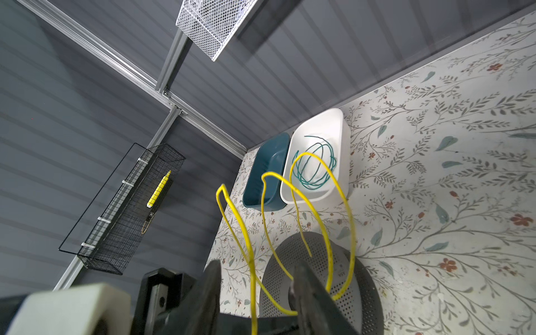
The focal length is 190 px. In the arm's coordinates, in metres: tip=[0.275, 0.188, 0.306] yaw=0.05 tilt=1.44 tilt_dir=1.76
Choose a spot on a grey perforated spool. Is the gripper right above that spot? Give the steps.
Grey perforated spool: at (291, 250)
Going straight down, the gripper lands: below the picture
Offset right in the picture ≈ -0.138 m
Offset up in the picture ≈ 0.148 m
Picture right, in the arm's axes = (cos(yaw), sin(yaw)) = (cos(0.05), sin(0.05)) = (0.999, 0.050)
Picture up, in the arm's axes = (-sin(yaw), cos(yaw)) = (-0.050, 0.999)
Move = offset right · picture right + offset up · picture up = -0.138 · (0.999, 0.050) + 0.148 · (-0.050, 0.999) = (-0.145, 0.141) m
New position = tip + move = (0.275, 0.188) + (-0.145, 0.141) = (0.130, 0.329) m
Length of the move = √((-0.145)² + 0.141²) = 0.202 m
Lined up (within 0.02 m)? 0.202 ≥ 0.02, so no
